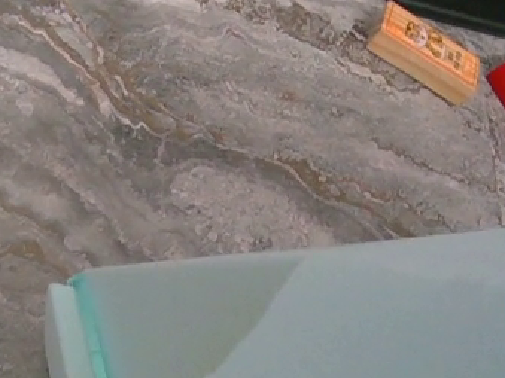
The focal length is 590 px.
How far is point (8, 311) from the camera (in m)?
0.175
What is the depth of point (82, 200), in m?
0.201
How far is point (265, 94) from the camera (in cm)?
26.0
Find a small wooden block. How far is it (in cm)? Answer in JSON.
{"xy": [405, 40], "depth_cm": 29.6}
